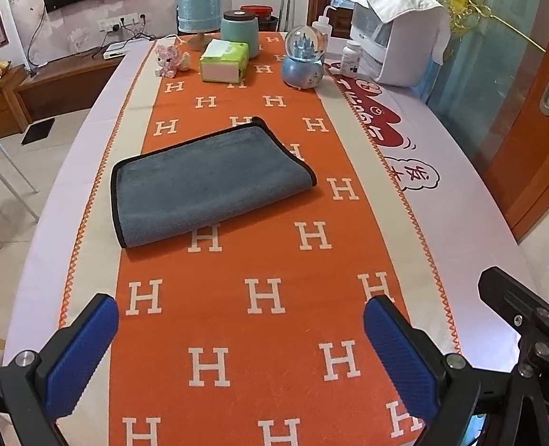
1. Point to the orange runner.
(264, 320)
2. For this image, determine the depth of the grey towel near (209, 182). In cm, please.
43.0 cm.
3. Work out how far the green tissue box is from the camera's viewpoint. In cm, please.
59.8 cm.
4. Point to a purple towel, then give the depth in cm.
Not in this picture.
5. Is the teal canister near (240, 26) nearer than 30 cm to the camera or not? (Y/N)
N.
